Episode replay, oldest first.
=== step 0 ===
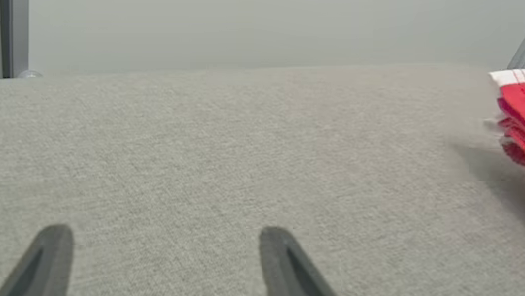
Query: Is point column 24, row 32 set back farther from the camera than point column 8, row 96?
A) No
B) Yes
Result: B
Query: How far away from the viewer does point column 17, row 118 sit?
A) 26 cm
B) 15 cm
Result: A
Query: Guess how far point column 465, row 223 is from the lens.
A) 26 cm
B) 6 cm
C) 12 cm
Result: A
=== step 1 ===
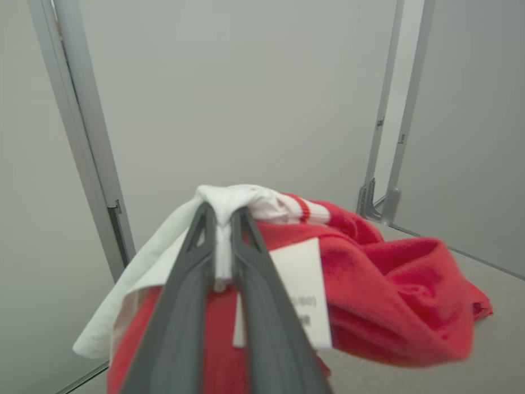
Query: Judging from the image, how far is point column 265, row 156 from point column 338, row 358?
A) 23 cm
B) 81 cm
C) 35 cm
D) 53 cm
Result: D
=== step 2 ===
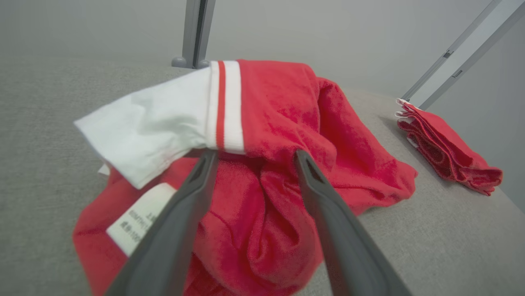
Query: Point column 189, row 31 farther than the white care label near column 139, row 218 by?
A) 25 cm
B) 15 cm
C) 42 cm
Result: C
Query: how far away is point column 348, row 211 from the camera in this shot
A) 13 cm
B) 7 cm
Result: B
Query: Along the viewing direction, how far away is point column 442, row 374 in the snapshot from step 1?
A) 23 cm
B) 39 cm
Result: B
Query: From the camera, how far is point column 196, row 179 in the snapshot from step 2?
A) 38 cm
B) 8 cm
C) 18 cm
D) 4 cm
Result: B
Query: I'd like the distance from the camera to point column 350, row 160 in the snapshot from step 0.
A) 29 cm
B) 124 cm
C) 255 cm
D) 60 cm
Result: A
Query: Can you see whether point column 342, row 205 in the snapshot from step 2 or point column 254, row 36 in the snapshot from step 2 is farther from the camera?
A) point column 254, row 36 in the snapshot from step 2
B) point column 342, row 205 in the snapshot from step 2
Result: A
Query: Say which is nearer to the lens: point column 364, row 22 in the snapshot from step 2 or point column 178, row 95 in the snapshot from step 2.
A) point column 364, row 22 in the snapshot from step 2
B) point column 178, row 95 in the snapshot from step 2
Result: B
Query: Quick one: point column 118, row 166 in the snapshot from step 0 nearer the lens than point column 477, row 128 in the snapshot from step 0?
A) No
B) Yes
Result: B
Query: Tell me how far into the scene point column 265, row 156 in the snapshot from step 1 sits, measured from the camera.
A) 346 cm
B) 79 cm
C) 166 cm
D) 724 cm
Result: B
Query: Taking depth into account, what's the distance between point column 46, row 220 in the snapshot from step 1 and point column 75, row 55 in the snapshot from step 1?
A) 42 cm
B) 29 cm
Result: B
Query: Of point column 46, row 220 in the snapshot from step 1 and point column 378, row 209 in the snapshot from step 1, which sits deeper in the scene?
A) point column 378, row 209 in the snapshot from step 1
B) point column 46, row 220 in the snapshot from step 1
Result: A
